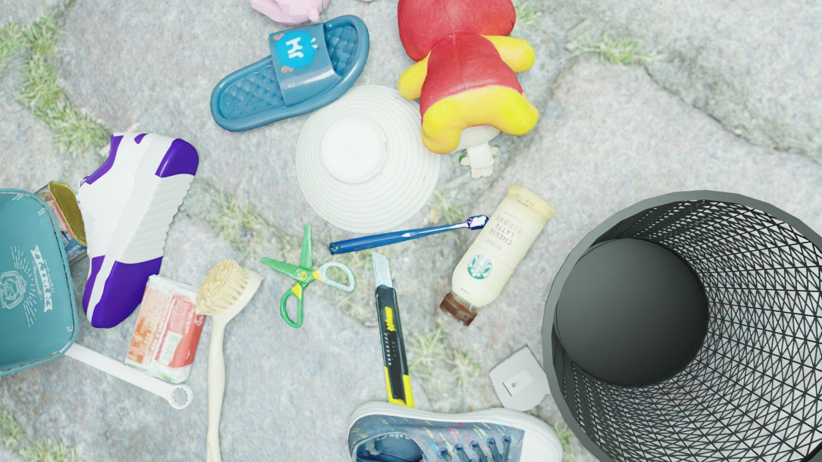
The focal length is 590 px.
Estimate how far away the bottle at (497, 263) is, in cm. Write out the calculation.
Edge pixels: (536, 194), (452, 317)
Real size across the line of sight ≈ 16.4 cm
Size in pixels = √((536 - 452)² + (317 - 194)²) = 149 px
Distance from the camera = focal length × real size / size in pixels = 590 × 16.4 / 149 = 64.9 cm
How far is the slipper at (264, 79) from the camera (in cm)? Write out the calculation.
Edge pixels: (210, 97), (369, 50)
Real size across the line of sight ≈ 19.1 cm
Size in pixels = √((369 - 210)² + (97 - 50)²) = 166 px
Distance from the camera = focal length × real size / size in pixels = 590 × 19.1 / 166 = 67.9 cm
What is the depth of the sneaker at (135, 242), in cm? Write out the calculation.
Edge pixels: (164, 136), (93, 326)
Real size across the line of sight ≈ 24.3 cm
Size in pixels = √((164 - 93)² + (326 - 136)²) = 203 px
Distance from the camera = focal length × real size / size in pixels = 590 × 24.3 / 203 = 70.6 cm
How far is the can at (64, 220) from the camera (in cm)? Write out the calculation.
Edge pixels: (49, 182), (85, 255)
Real size across the line of sight ≈ 10.2 cm
Size in pixels = √((85 - 49)² + (255 - 182)²) = 81 px
Distance from the camera = focal length × real size / size in pixels = 590 × 10.2 / 81 = 74.3 cm
